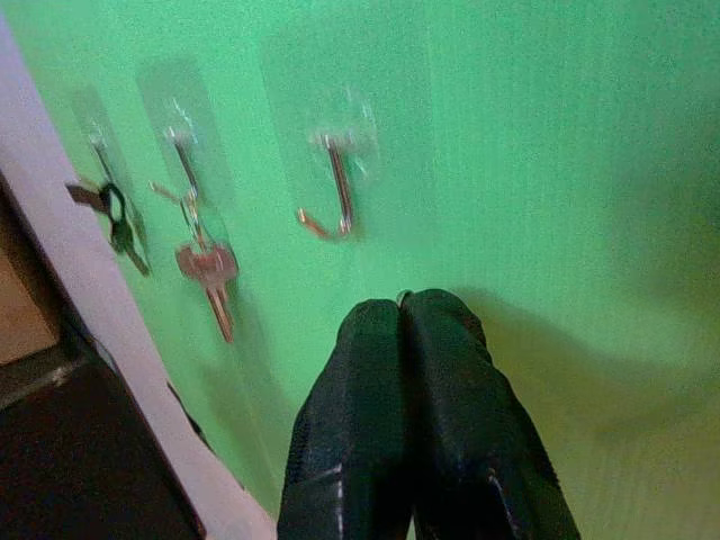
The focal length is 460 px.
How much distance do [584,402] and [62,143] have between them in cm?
34.4

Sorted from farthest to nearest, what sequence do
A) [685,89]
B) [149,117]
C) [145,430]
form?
1. [145,430]
2. [149,117]
3. [685,89]

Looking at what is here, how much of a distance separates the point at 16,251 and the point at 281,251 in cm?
69.2

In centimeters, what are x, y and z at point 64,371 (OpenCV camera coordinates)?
(-41.4, 15.0, 63.0)

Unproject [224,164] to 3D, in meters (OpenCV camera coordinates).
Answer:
(-0.048, -0.036, 0.159)

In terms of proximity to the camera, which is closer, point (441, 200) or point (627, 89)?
point (627, 89)

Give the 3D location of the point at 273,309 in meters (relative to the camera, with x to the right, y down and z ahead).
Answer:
(-0.034, 0.018, 0.182)

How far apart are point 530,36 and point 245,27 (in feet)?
0.261

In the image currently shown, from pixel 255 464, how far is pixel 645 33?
1.035 ft

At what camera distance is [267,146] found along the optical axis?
136 millimetres

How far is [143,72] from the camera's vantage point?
0.566 ft

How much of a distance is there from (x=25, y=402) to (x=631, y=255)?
74.7 cm

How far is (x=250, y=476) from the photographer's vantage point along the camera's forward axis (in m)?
0.334

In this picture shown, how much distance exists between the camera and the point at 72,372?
0.631 m

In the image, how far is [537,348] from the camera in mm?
98

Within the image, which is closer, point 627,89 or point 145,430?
point 627,89

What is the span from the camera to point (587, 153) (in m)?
0.074

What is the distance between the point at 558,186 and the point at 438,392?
0.141 feet

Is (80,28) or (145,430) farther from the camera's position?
(145,430)

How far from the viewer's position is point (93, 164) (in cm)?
27.1

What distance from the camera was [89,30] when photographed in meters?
0.191

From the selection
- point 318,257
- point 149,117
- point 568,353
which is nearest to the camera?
point 568,353

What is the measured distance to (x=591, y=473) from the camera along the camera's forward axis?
102mm
